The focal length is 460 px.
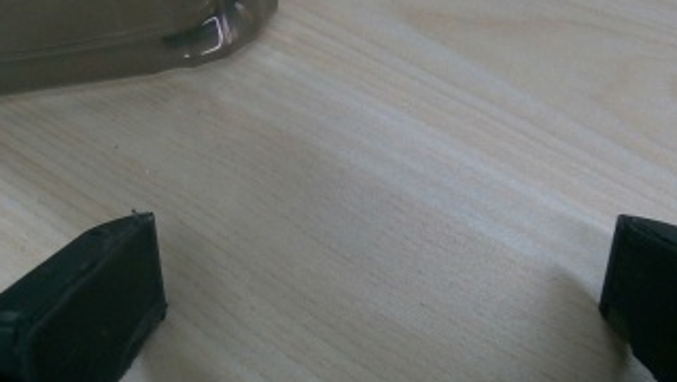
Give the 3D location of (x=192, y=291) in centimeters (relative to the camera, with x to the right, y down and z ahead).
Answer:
(-3.2, 2.2, 10.0)

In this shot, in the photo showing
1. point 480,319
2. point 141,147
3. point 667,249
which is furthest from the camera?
point 141,147

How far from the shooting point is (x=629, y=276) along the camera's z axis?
80mm

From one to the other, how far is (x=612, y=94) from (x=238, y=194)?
0.103m

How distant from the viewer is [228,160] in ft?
0.378

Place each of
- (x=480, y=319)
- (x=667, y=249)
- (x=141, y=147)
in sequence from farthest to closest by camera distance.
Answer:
1. (x=141, y=147)
2. (x=480, y=319)
3. (x=667, y=249)

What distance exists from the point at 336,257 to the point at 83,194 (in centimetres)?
6.3

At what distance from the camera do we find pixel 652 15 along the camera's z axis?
0.138m

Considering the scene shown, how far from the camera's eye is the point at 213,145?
117mm

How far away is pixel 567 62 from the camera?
5.11 inches

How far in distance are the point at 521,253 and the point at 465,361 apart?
0.028 metres

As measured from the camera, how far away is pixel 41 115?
12.2cm

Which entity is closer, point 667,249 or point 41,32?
point 667,249

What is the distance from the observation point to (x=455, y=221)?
10.7 cm

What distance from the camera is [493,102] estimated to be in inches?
4.86

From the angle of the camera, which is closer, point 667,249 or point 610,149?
point 667,249

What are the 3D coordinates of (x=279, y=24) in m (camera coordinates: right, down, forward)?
(-0.018, -0.049, 0.137)

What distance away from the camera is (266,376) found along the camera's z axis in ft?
0.300

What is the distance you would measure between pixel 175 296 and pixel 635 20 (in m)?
0.149

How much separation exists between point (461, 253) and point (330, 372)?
0.128ft

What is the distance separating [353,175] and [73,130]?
7.4cm

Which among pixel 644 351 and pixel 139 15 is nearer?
pixel 644 351

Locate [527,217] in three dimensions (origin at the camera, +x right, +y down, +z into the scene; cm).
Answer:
(4.4, 0.6, 10.8)
